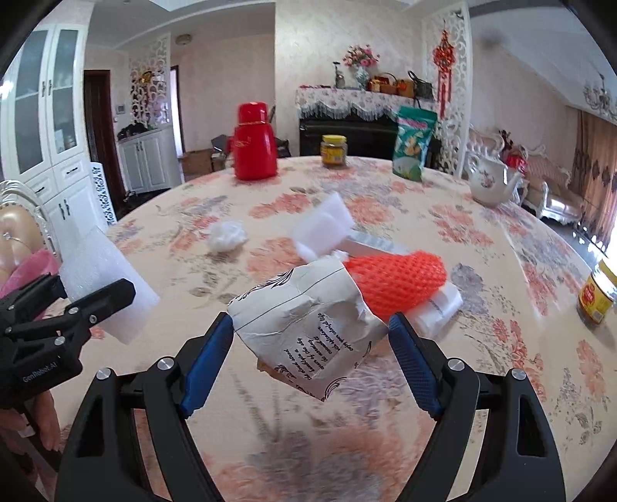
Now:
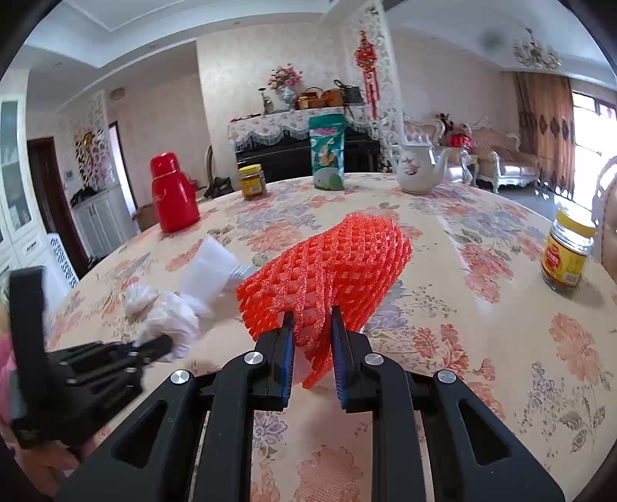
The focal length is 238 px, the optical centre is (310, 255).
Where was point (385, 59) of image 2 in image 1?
[462, 64]
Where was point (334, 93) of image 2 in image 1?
[407, 84]
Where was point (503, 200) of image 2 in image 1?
[553, 233]
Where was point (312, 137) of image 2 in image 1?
[401, 125]
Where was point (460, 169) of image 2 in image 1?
hidden
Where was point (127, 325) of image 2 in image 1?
[210, 263]
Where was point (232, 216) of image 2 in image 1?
[313, 179]
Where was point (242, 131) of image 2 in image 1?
[310, 99]
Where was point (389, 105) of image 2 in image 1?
[458, 109]
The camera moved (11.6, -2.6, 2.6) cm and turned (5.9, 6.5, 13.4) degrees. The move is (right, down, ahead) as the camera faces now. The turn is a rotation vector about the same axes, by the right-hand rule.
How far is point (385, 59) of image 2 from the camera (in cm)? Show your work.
In image 1: (462, 64)
Lens distortion: too large to triangulate
Estimated depth: about 165.6 cm
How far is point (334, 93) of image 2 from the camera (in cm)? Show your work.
In image 1: (407, 84)
Lens distortion: too large to triangulate
Estimated depth: about 218.4 cm
